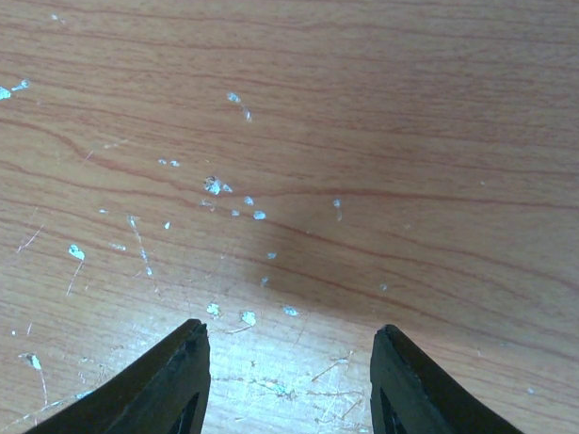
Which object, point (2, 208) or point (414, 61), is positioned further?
point (2, 208)

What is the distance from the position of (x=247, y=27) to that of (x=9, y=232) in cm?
10.9

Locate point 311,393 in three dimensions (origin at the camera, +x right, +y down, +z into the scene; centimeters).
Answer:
(0.7, 5.7, 11.9)

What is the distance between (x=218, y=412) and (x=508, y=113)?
0.425 ft

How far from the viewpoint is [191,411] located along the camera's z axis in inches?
3.24

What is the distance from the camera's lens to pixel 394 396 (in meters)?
0.076

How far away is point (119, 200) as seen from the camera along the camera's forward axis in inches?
4.77

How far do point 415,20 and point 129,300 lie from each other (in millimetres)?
125

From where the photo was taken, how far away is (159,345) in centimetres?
7.4

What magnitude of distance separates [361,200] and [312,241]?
20 mm

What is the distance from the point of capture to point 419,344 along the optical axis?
0.112 m

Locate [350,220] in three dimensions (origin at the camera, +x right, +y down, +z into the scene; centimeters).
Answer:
(1.8, 0.1, 11.0)

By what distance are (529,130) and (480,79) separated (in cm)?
1.9

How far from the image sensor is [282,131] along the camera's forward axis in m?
0.110

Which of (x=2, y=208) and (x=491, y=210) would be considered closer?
(x=491, y=210)

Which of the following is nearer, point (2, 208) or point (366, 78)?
point (366, 78)

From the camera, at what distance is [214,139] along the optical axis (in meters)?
0.114

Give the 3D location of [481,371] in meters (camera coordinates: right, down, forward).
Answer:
(0.057, 0.046, 0.110)

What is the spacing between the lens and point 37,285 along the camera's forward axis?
13.0cm

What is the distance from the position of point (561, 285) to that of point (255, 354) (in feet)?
0.305

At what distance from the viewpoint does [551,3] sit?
0.095m
